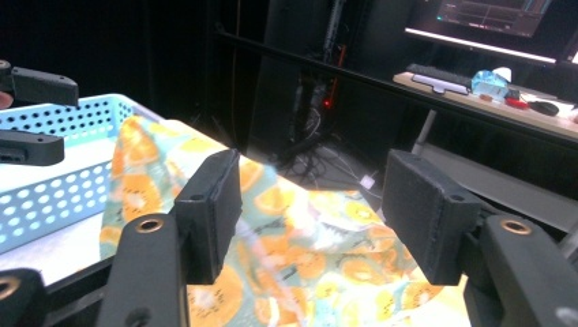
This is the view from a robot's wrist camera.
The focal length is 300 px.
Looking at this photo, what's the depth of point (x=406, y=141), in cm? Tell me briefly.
It's 159 centimeters away.
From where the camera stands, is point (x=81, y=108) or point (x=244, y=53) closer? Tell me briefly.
Should be point (x=81, y=108).
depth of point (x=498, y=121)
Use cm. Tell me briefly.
About 86 centimeters from the camera.
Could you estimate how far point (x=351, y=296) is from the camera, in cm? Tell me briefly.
Approximately 28 centimeters.
